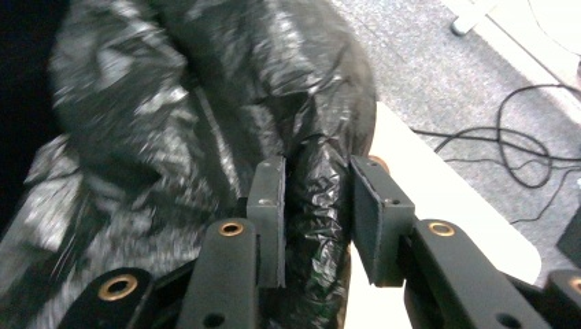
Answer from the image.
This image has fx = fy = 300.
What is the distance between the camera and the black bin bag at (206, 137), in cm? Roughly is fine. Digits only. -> 17
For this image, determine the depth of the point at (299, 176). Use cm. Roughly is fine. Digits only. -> 11
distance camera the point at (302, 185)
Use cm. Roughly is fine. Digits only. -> 11
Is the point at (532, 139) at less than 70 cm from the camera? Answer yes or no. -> No
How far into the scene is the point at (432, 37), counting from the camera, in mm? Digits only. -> 1292
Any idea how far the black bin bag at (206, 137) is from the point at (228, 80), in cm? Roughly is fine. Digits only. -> 4
